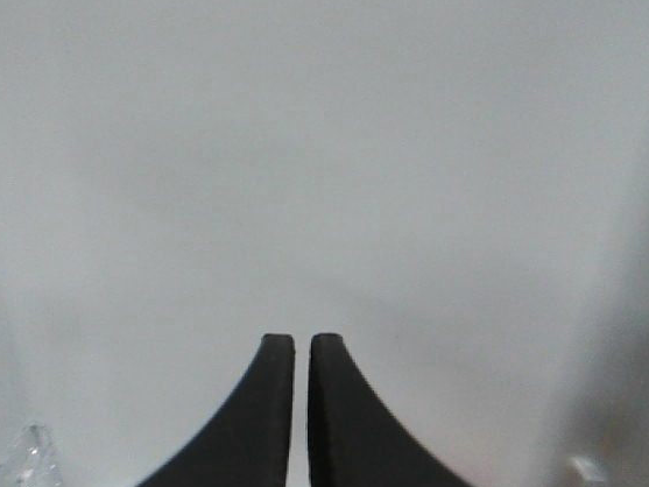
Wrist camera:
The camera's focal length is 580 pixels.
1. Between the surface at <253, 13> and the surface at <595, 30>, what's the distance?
Roughly 107 millimetres in a straight line.
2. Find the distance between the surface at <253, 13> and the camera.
Roughly 182 millimetres from the viewpoint.
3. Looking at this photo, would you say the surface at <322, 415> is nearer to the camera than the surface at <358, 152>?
Yes
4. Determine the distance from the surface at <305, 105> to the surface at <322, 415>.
Around 132 millimetres.
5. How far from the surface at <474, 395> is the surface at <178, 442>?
Straight line: 133 millimetres.
